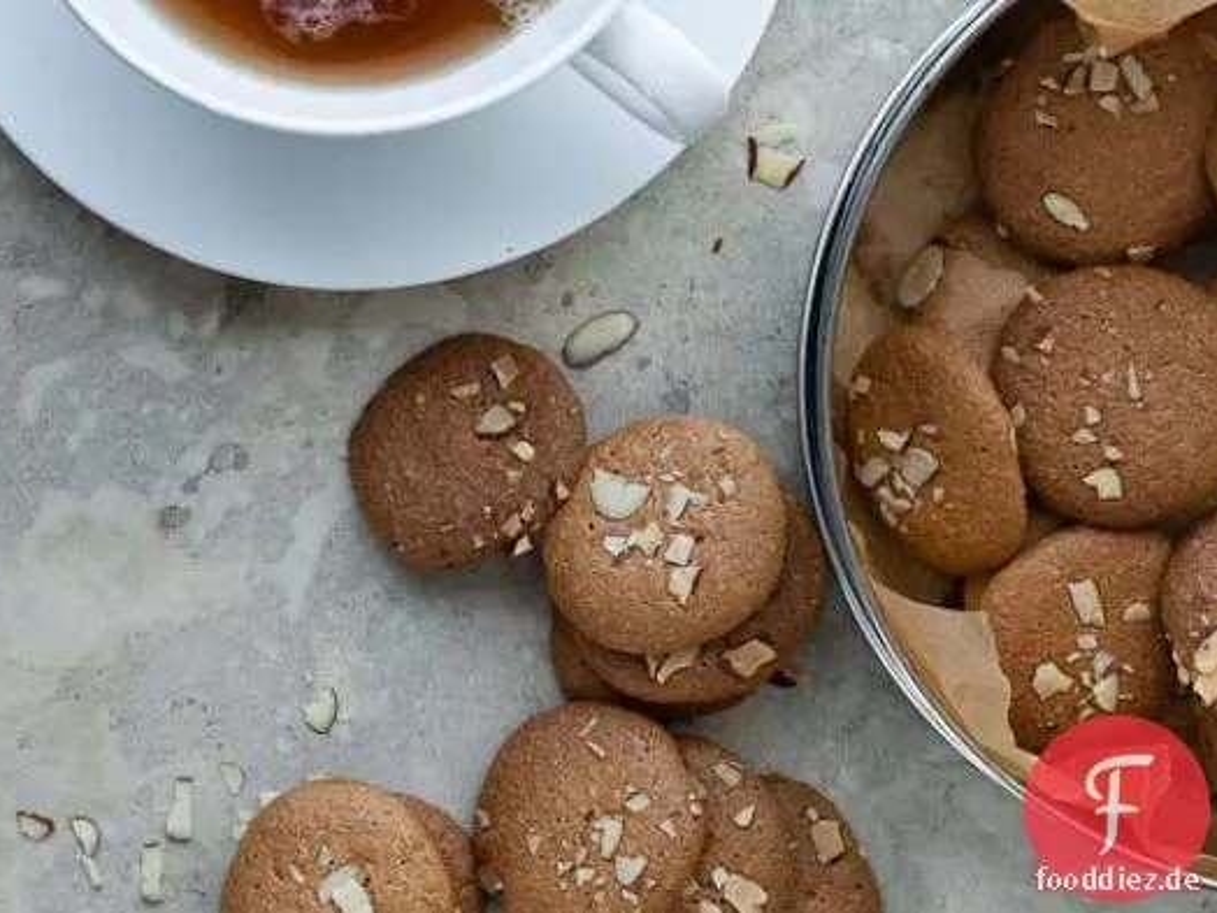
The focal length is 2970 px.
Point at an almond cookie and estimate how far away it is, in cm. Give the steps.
Pixel: (737, 646)
Endpoints: (632, 698), (825, 577)
Size in the image = √((825 - 632)² + (698 - 577)²) = 228 px
True size ≈ 4.3 cm
Distance = focal length · true size / size in the image = 2970 · 4.3 / 228 = 56.0 cm
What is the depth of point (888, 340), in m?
0.54
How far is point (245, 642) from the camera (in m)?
0.57
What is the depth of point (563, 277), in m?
0.57
